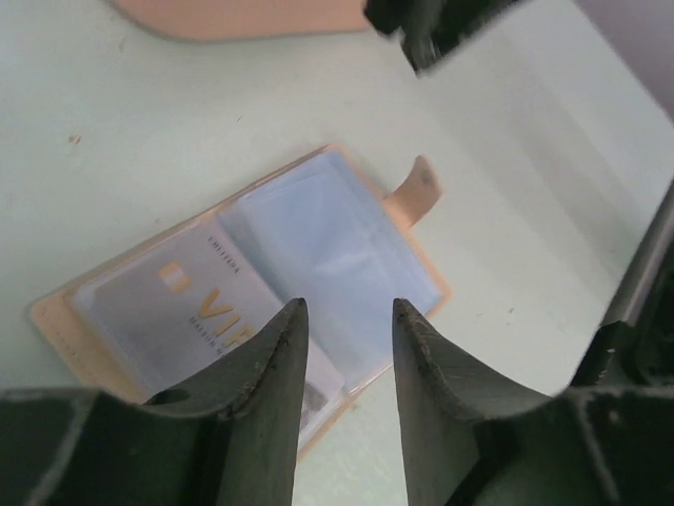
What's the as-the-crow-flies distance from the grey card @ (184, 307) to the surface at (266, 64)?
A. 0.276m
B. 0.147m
B.
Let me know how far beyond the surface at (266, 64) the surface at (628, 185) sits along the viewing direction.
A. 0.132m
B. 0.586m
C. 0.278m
A.
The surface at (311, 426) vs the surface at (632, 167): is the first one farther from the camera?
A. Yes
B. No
B.
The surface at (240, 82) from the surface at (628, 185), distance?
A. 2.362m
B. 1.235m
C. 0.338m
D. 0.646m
C.
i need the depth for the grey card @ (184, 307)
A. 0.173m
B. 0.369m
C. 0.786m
A.
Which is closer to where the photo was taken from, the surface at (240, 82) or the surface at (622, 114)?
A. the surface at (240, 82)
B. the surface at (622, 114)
A.
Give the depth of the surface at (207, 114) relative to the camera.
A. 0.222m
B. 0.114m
A.
